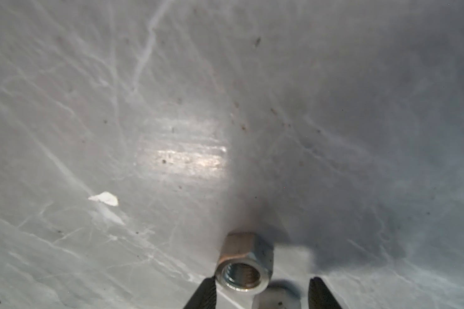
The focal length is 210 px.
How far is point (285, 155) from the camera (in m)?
0.077
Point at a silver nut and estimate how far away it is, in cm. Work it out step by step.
Location: (244, 265)
Edge pixels: (238, 291), (254, 234)
Apparent size = √((254 - 238)² + (291 - 234)²) = 59 px
True size ≈ 2.6 cm
Depth = focal length × true size / apparent size = 210 × 2.6 / 59 = 9.3 cm
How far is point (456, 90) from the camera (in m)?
0.063
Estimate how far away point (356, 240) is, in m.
0.092
